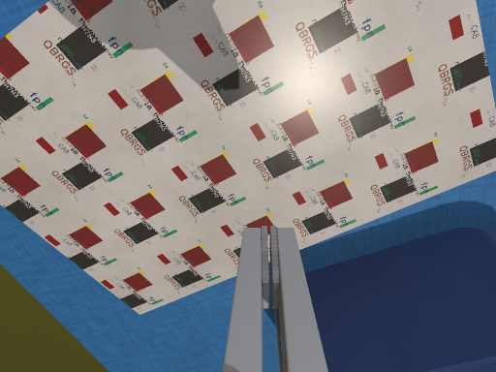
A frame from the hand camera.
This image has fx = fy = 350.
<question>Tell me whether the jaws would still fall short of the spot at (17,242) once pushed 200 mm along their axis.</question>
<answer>no</answer>
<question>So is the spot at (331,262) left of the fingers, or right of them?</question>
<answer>right</answer>
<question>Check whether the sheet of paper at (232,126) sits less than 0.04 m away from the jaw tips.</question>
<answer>no</answer>
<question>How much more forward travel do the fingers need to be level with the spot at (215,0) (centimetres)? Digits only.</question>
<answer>8.5</answer>
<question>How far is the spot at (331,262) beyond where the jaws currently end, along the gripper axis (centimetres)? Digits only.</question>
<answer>10.0</answer>
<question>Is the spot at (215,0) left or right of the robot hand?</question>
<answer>left</answer>
